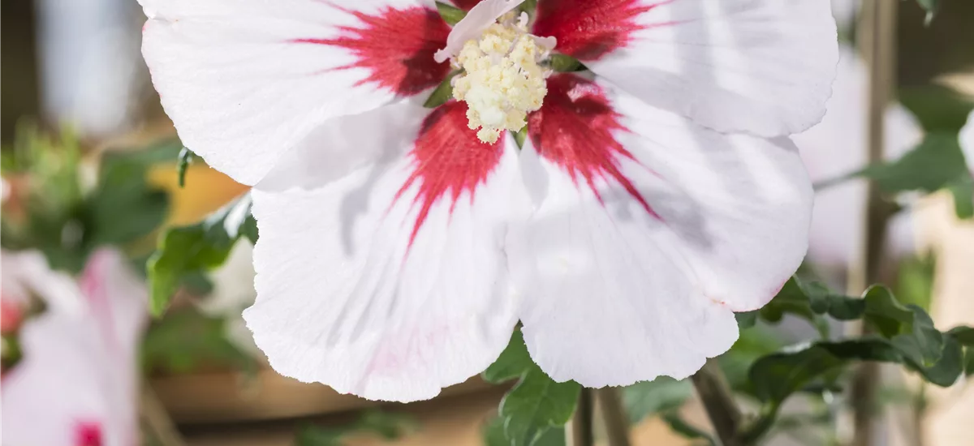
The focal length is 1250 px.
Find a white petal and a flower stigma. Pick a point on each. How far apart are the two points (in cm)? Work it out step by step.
White petal: pixel (648, 238), depth ≈ 16.6 cm
Flower stigma: pixel (502, 77), depth ≈ 17.5 cm
Offset in the image plane ≈ 3.0 cm
Depth offset = 17.5 − 16.6 = 0.9 cm
Total distance = √(offset in the image plane² + depth offset²) = √(3.0² + 0.9²) = 3.1 cm
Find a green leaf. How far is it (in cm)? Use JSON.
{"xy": [841, 354], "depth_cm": 20.6}
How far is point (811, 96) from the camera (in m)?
0.156
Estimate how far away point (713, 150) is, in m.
0.164
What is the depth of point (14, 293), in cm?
30.6
